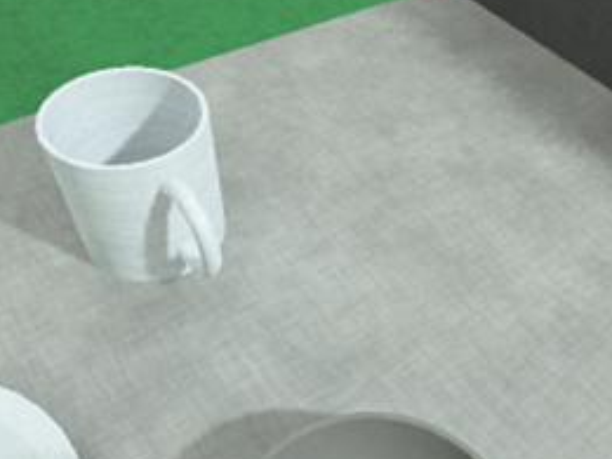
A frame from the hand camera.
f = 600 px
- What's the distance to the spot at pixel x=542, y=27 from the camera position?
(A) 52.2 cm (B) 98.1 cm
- (A)
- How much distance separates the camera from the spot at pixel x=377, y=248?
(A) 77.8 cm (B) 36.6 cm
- (B)
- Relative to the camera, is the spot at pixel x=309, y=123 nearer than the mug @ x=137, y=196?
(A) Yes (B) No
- (B)
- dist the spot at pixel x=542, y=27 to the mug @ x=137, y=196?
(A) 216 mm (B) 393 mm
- (B)
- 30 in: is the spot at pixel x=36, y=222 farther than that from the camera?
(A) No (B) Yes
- (A)
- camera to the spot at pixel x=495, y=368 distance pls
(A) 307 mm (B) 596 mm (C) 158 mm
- (A)
